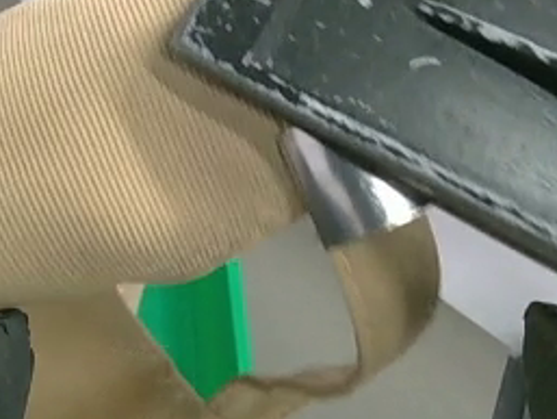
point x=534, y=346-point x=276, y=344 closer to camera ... point x=534, y=346
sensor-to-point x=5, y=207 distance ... 12.9 centimeters
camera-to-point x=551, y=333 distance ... 13.3 centimeters
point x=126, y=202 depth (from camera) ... 13.0 centimeters
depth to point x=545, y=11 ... 12.4 centimeters
